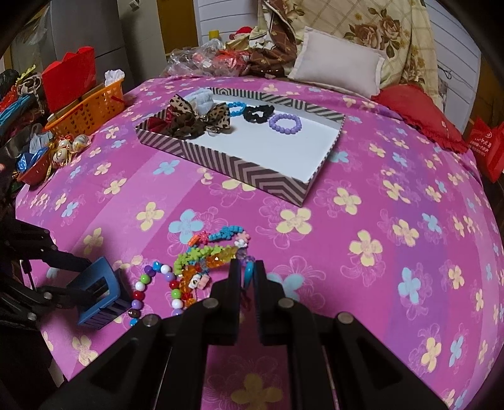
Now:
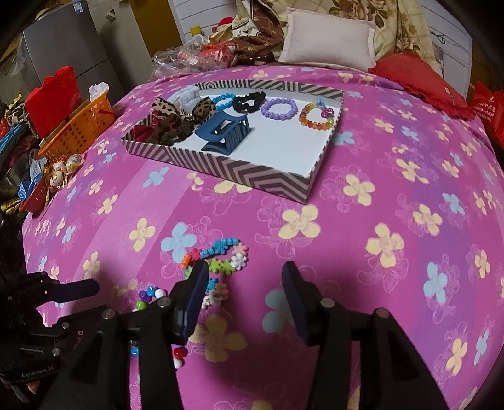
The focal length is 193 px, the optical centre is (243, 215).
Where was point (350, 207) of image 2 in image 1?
[338, 214]
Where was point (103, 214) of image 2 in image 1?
[109, 194]
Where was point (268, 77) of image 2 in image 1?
[278, 92]
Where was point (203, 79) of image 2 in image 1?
[216, 84]
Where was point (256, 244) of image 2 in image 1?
[257, 235]
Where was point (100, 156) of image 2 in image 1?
[108, 141]
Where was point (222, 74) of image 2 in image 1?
[234, 82]
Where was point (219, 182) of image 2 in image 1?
[226, 180]
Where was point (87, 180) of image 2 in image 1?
[93, 161]
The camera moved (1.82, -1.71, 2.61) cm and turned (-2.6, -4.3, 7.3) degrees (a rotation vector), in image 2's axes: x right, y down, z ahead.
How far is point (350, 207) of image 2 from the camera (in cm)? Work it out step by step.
In image 1: (338, 214)
Lens distortion: too large to triangulate
Estimated depth ≈ 16.3 cm
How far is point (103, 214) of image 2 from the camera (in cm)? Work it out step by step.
In image 1: (109, 194)
Lens distortion: too large to triangulate
Estimated depth ≈ 23.1 cm
